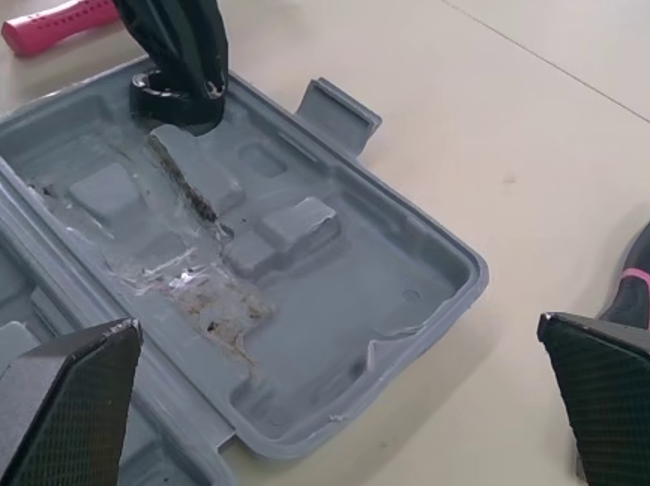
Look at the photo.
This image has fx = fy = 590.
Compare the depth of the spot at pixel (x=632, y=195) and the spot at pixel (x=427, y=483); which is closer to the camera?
spot at pixel (x=427, y=483)

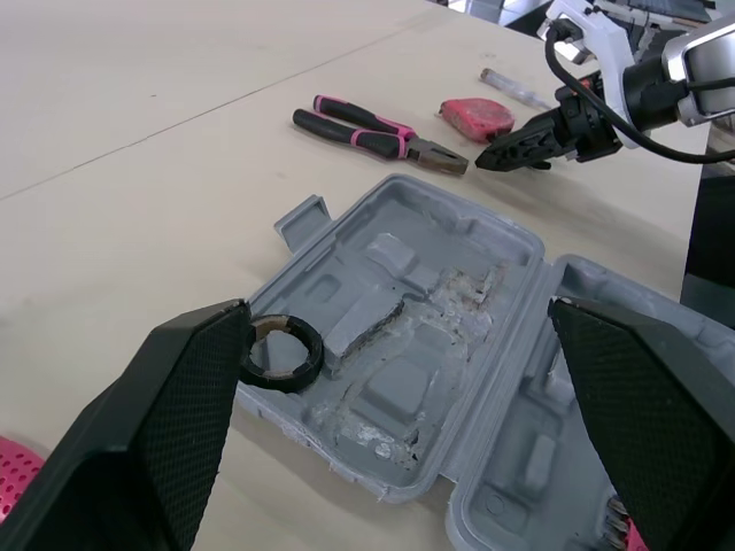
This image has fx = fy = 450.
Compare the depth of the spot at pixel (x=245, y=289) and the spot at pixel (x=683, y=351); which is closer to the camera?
spot at pixel (x=683, y=351)

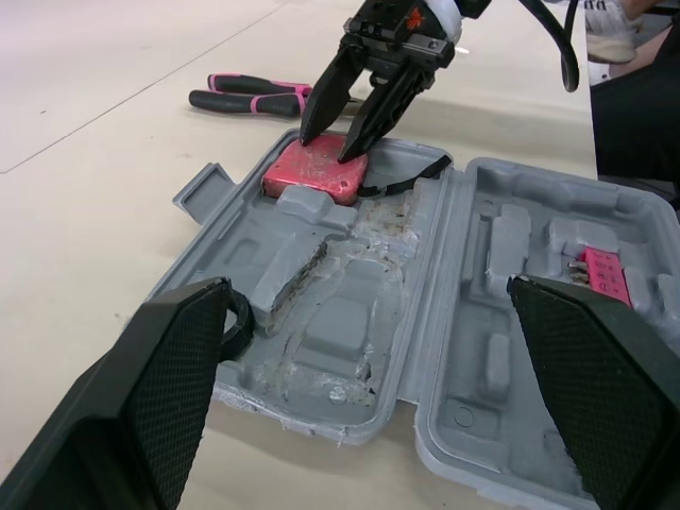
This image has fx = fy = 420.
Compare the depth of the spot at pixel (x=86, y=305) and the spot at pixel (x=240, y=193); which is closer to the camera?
spot at pixel (x=86, y=305)

